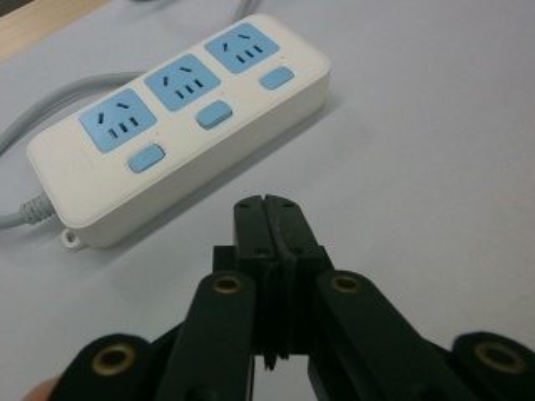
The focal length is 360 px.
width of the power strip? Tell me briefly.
The true width of the power strip is 0.073 meters.

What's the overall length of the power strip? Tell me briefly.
End to end, the power strip spans about 0.165 meters.

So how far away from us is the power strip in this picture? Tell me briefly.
The camera is separated from the power strip by 0.187 meters.

